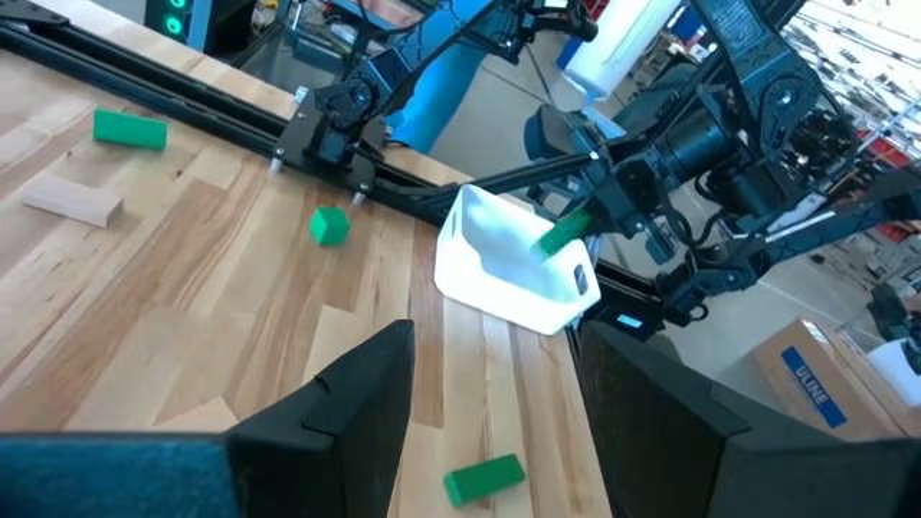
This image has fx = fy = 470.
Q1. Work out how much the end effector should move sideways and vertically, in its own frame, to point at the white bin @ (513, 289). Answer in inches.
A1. Shift 1.8 inches right and 6.2 inches down.

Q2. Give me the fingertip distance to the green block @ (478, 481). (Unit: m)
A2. 0.322 meters from the fingertips.

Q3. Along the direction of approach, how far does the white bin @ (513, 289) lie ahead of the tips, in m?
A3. I'd say 0.402 meters.

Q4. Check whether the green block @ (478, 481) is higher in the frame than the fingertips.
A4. No.

